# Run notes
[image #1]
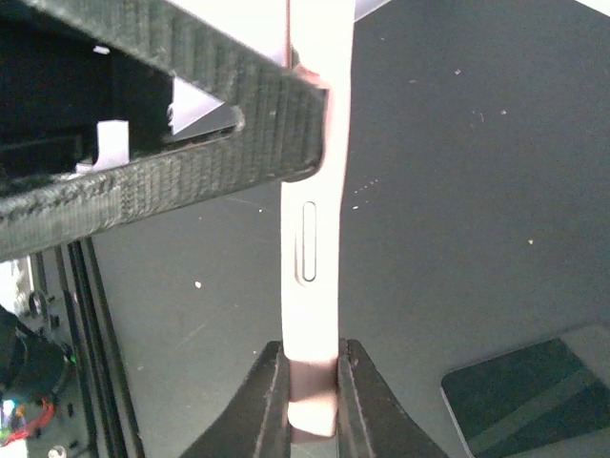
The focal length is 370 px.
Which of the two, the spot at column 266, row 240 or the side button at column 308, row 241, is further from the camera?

The spot at column 266, row 240

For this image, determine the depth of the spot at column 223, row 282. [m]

0.425 meters

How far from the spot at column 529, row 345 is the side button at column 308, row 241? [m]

0.321 meters

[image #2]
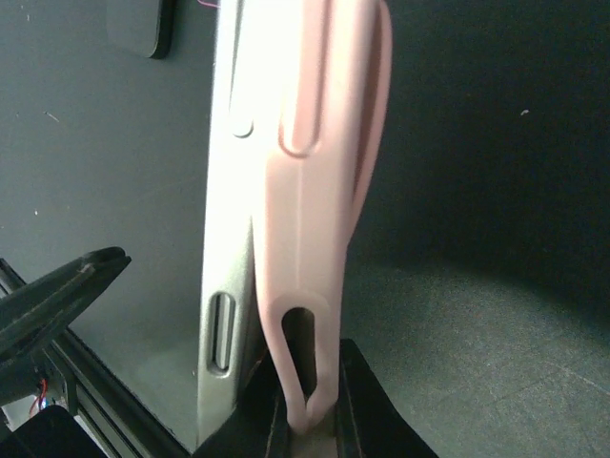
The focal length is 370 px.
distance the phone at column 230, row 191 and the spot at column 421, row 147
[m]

0.092 meters

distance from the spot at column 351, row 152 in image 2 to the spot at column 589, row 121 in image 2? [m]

0.088 meters

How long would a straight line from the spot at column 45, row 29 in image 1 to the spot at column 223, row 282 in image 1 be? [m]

0.341 meters

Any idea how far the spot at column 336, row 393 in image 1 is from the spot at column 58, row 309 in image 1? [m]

0.492 meters

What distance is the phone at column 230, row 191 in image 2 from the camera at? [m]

0.053 meters

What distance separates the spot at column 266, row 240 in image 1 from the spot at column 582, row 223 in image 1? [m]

0.318 meters

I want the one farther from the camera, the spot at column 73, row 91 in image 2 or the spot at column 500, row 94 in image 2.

The spot at column 73, row 91 in image 2

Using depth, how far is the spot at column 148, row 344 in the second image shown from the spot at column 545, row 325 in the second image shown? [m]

0.261 meters

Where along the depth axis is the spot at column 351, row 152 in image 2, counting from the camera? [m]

0.045 meters

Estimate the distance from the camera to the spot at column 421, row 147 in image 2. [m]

0.126 meters

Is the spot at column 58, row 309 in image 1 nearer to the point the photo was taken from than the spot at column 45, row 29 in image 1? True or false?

False

